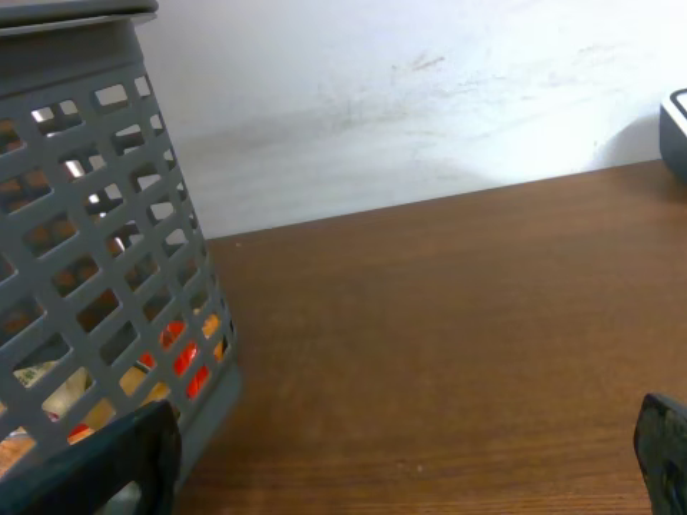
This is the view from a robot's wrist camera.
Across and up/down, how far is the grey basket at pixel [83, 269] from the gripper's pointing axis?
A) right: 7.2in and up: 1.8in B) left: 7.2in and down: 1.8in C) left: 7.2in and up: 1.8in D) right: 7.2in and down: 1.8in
B) left: 7.2in and down: 1.8in
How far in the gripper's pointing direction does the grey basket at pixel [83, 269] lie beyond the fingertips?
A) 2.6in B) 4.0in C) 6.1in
C) 6.1in
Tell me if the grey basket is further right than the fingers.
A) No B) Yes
A) No
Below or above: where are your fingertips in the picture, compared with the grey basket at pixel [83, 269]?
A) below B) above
A) below
